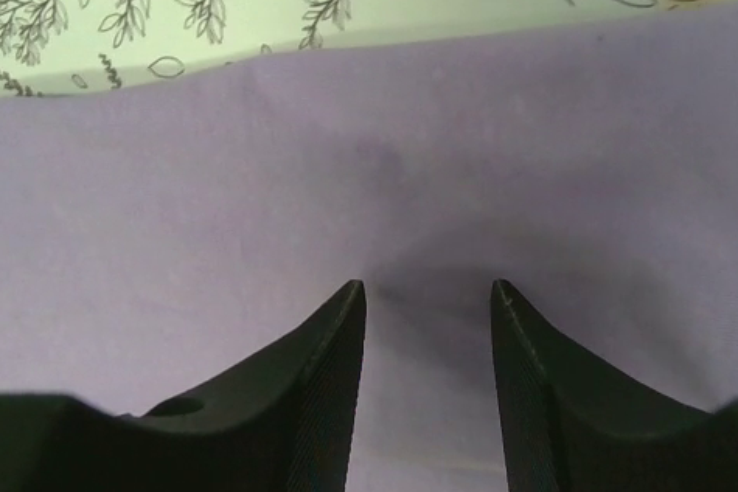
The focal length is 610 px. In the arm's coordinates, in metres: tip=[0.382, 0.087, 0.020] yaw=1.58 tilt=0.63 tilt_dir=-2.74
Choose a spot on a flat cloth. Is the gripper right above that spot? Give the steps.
Flat cloth: at (168, 225)
Spot straight below the gripper: (435, 283)
Offset right in the image ≈ -0.079 m
Offset up in the image ≈ 0.009 m
Image right, in the arm's axes = (cos(yaw), sin(yaw)) = (cos(1.58), sin(1.58)) = (-0.009, 1.000)
Image up, in the arm's axes = (-sin(yaw), cos(yaw)) = (-1.000, -0.009)
Move = offset right * image right + offset up * image up = -0.079 * (-0.009, 1.000) + 0.009 * (-1.000, -0.009) = (-0.008, -0.079) m
Goal = tip + move = (0.382, 0.087) + (-0.008, -0.079) = (0.374, 0.008) m
Length of the move = sqrt((-0.008)^2 + (-0.079)^2) = 0.079 m
Lined up (within 0.02 m)? 0.079 >= 0.02, so no
